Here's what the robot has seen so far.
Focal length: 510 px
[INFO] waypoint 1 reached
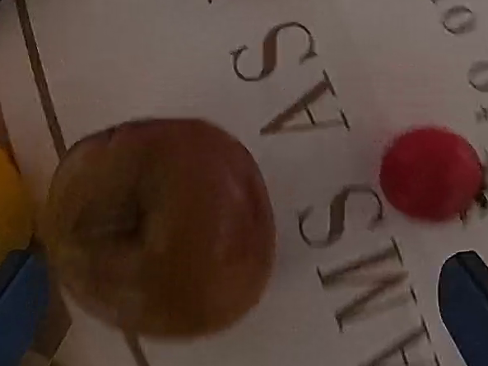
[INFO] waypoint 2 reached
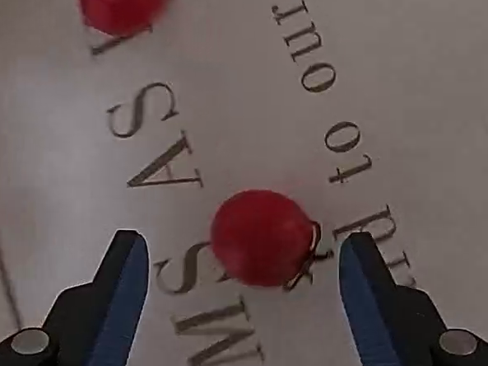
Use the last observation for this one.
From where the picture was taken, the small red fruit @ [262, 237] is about 141 mm away.
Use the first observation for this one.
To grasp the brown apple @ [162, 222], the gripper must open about 62 mm.
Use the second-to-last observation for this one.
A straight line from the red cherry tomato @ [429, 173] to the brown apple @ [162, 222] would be 75 mm long.
